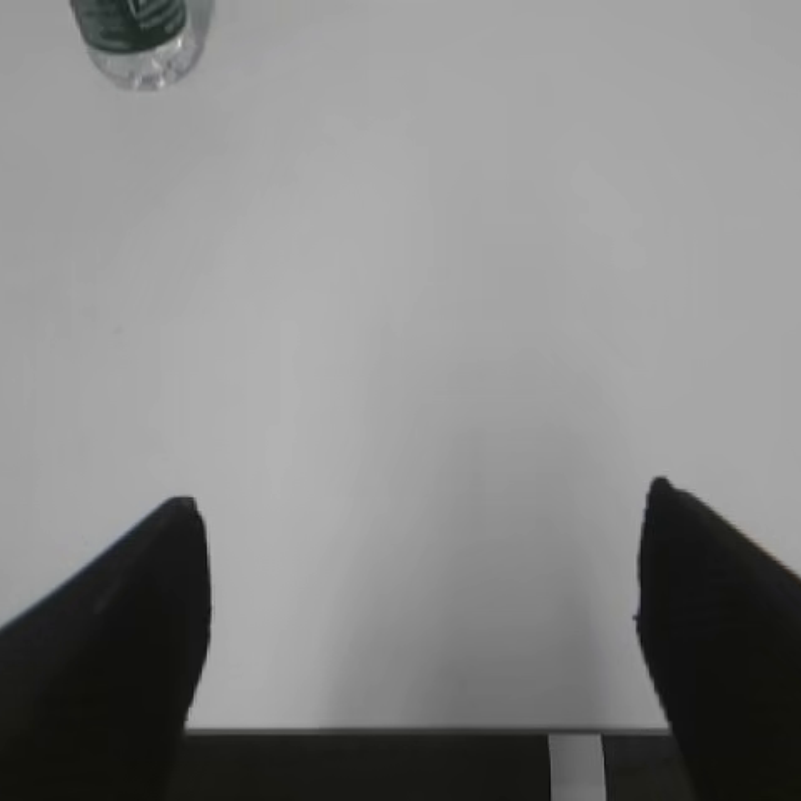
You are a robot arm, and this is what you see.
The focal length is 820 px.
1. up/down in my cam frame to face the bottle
up
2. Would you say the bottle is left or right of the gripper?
left
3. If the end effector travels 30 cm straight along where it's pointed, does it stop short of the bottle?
yes
